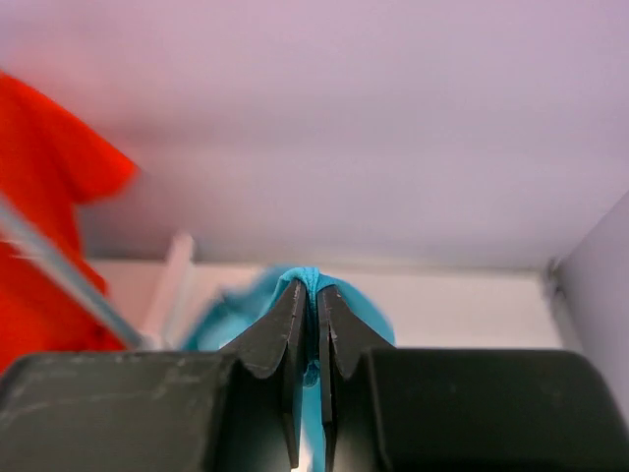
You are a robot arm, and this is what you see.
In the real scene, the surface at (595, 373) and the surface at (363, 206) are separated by 0.512 meters, point to point.
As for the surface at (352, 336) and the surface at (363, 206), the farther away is the surface at (363, 206).
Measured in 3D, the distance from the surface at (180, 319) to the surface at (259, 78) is 0.348 meters.
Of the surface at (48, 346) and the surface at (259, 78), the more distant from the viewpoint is the surface at (259, 78).
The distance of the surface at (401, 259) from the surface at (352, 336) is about 0.545 meters.
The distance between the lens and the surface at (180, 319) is 0.550 meters.
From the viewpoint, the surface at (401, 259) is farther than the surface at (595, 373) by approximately 0.585 meters.
